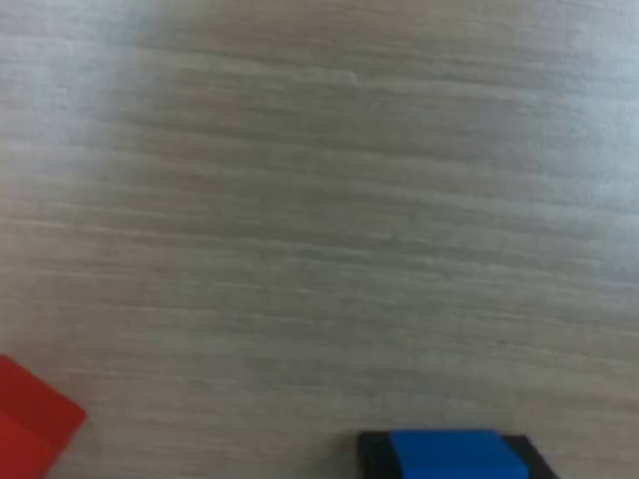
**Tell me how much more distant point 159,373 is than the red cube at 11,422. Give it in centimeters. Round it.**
3 cm

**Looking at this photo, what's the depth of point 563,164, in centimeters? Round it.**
16 cm

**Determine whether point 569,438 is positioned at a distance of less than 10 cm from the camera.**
no

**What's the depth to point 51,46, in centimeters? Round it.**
15 cm

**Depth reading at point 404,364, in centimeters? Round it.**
16 cm

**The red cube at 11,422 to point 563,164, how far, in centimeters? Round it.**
13 cm

